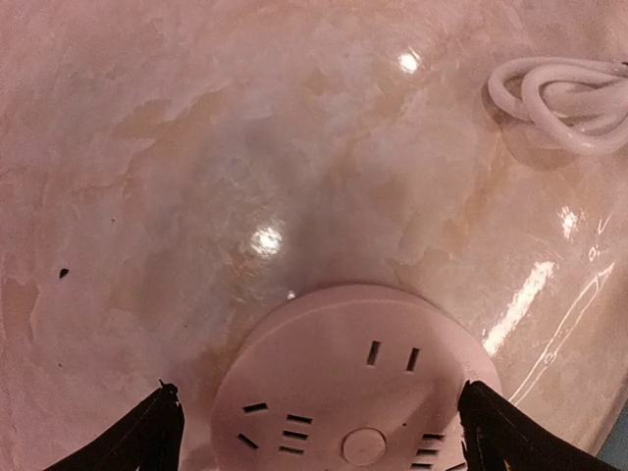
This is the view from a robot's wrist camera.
Estimate the true distance between the surface at (103, 147) and the surface at (518, 76). Tell me briefly.

The direct distance between the surface at (103, 147) and the surface at (518, 76) works out to 18.2cm.

i need the depth for the surface at (73, 308)
Tell me briefly.

The distance from the camera to the surface at (73, 308) is 12.5cm.

Based on this photo, what's the distance between the surface at (46, 42) and the surface at (73, 308)? Tell me briefly.

As the crow flies, the surface at (46, 42) to the surface at (73, 308) is 13.8cm.

What depth would a depth sensor at the camera report for the surface at (371, 55)? Tell me briefly.

The surface at (371, 55) appears at a camera distance of 12.6cm.

Let me know the depth of the surface at (46, 42). Tell me briefly.

The z-distance from the camera to the surface at (46, 42) is 12.3cm.

From this vantage point, how far off is the surface at (432, 259)? Tell me briefly.

The distance from the camera to the surface at (432, 259) is 12.7cm.

